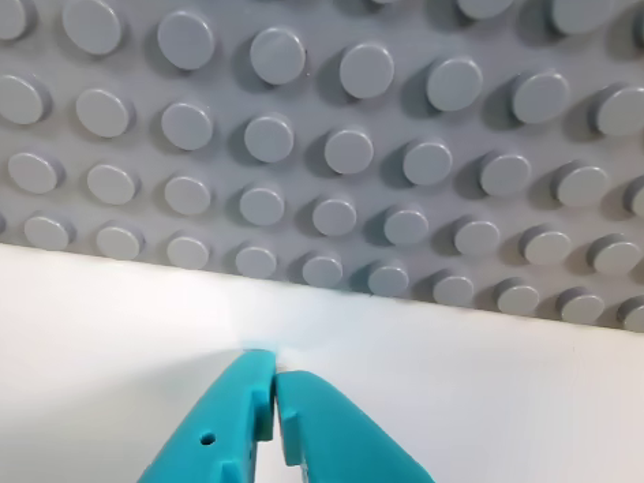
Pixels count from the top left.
**What distance is there between the surface at <161, 167> and the surface at <203, 164>? [millimetres] Roughly is fine.**
Approximately 9 millimeters.

**Which one's nearer, the surface at <274, 238> or the surface at <410, 92>?**
I'd say the surface at <410, 92>.

**i need the depth for the surface at <203, 164>
[millimetres] Roughly is fine.**
The surface at <203, 164> sits about 97 millimeters away.

